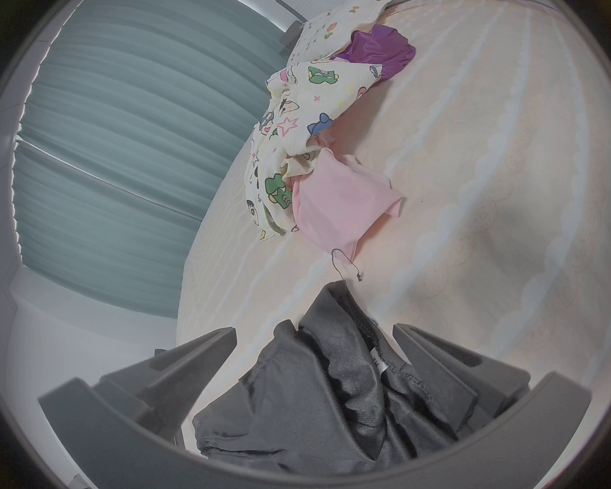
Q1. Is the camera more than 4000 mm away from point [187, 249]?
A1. no

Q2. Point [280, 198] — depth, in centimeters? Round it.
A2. Approximately 20 cm.

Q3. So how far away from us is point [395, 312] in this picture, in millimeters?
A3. Its depth is about 112 mm.

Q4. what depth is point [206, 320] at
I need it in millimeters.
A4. About 421 mm.

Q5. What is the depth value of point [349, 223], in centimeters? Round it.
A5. Somewhere near 13 cm.

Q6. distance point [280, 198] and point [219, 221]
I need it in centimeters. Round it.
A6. ~54 cm

